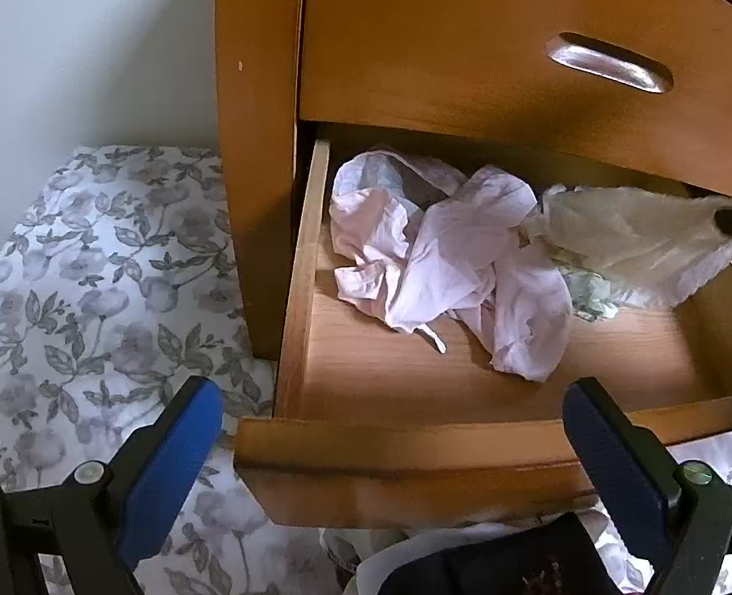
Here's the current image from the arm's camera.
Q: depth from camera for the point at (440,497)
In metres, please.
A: Depth: 0.17 m.
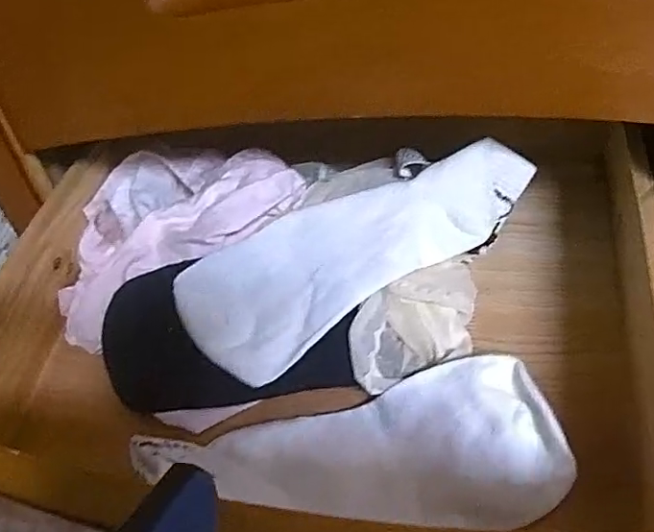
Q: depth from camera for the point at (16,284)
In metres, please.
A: Depth: 0.33 m.
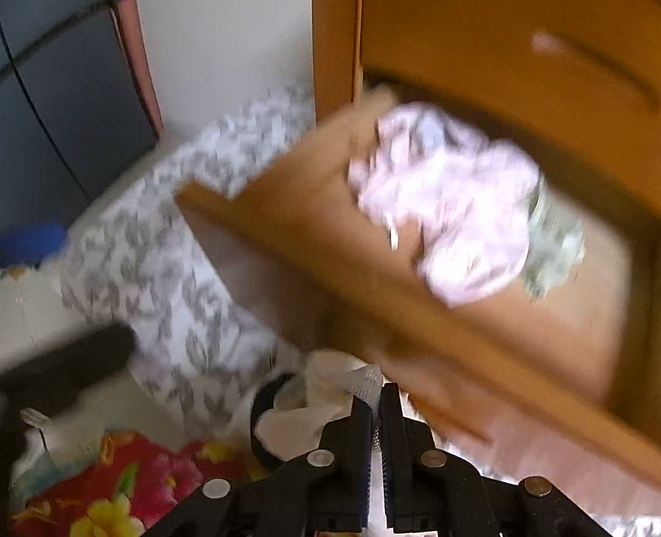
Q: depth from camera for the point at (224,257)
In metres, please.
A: Depth: 0.22 m.
